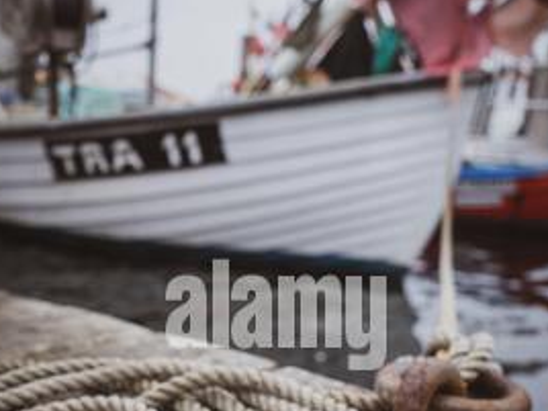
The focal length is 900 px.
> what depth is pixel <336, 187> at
Approximately 4.438 meters
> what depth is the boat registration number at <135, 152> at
Approximately 4.481 meters
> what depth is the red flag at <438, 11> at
Approximately 4.149 meters
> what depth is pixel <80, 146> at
Approximately 4.583 meters
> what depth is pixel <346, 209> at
Approximately 4.530 meters
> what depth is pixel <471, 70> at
Approximately 4.142 meters
